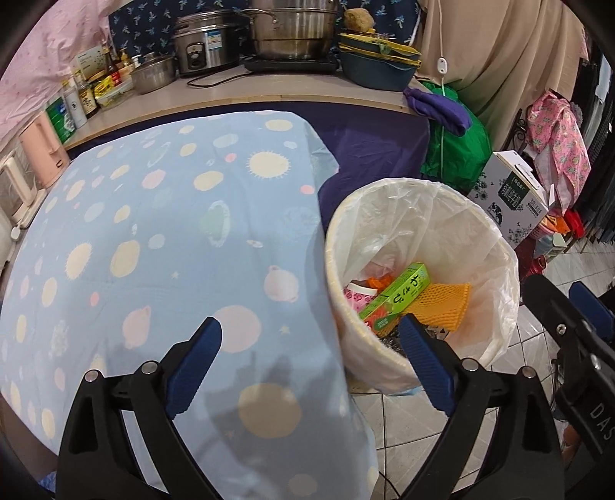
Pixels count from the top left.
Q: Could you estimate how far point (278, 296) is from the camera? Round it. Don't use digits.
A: twenty-two centimetres
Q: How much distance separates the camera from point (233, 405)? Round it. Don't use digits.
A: sixteen centimetres
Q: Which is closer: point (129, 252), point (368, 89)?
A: point (129, 252)
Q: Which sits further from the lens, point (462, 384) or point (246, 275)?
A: point (246, 275)
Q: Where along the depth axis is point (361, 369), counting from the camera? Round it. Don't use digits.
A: twenty-one centimetres
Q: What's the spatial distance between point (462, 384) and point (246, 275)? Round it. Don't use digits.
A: twenty-one centimetres
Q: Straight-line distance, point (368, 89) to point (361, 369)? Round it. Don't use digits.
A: sixty-three centimetres
